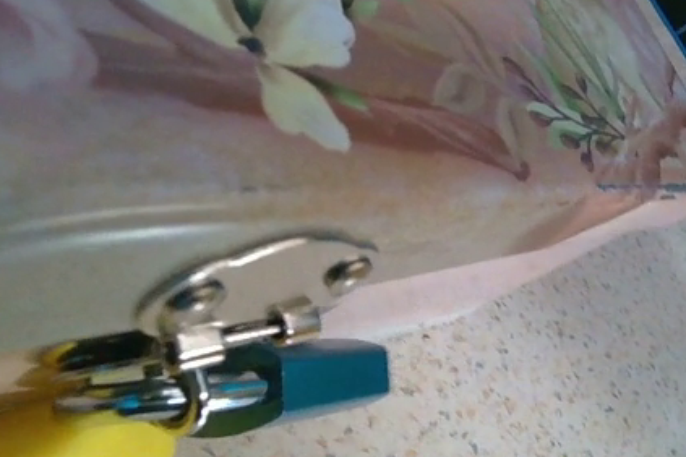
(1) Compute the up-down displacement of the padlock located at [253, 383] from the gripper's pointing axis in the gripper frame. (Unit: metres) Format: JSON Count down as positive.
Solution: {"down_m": -0.016}
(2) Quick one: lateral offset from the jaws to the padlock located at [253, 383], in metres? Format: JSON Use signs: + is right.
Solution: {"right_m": -0.022}
